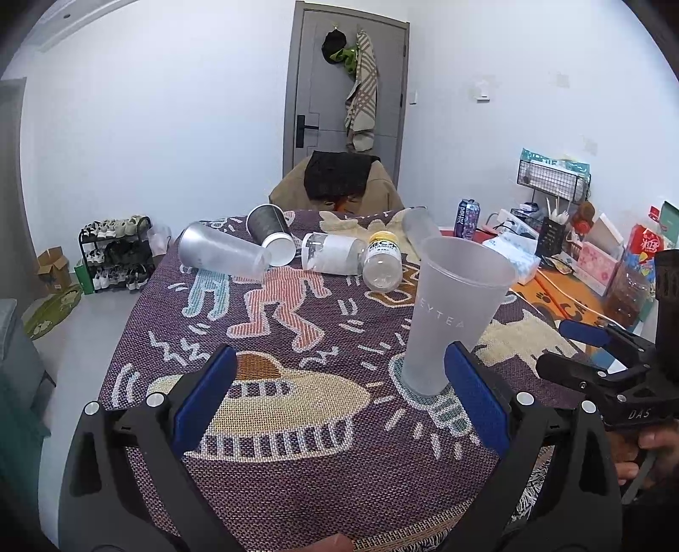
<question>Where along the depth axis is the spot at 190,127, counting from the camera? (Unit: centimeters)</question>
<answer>Roughly 133.7 centimeters</answer>
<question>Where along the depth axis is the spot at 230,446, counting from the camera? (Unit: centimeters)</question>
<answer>Roughly 17.6 centimeters</answer>
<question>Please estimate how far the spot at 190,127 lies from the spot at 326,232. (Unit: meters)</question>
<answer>Roughly 1.476 meters</answer>
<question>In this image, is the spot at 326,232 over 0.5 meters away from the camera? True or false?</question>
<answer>True</answer>
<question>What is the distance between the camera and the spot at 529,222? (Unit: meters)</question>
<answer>Roughly 0.729 meters</answer>
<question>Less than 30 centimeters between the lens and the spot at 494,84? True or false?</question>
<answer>False</answer>
